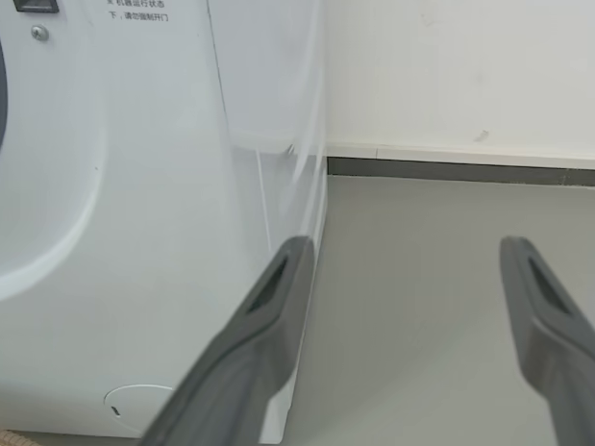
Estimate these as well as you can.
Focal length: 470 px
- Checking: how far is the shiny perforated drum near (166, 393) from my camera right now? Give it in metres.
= not in view
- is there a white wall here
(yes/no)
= yes
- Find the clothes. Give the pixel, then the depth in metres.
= can't see any clothes
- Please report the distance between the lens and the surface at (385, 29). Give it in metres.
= 0.823
